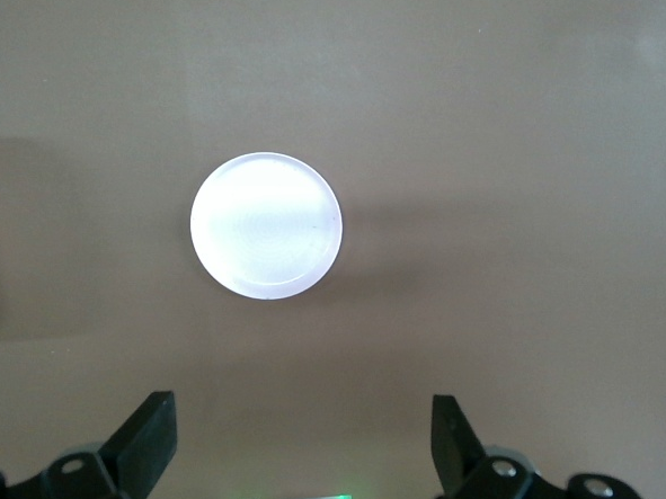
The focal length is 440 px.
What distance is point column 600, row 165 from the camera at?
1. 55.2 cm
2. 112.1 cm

1

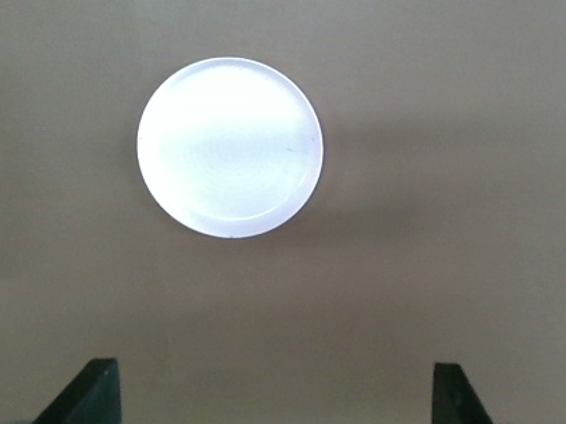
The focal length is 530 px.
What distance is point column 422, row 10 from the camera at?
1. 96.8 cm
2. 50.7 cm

2

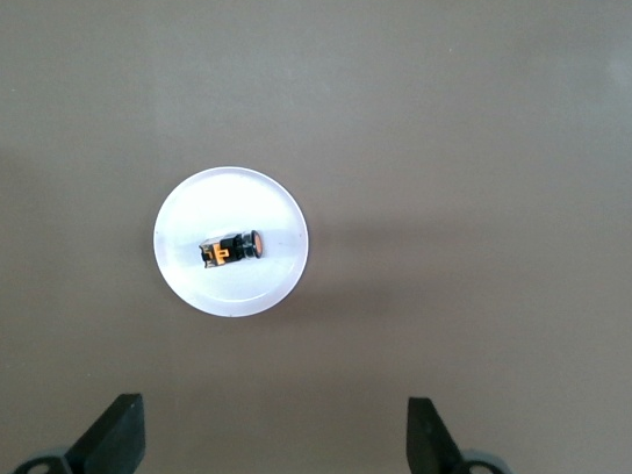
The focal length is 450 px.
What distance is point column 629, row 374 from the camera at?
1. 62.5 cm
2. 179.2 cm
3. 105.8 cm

1

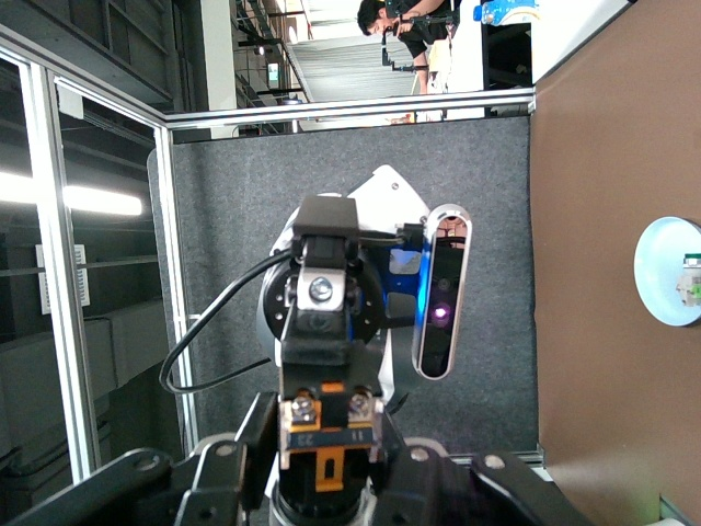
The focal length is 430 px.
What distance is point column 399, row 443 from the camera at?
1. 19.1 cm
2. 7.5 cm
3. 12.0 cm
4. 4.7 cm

3

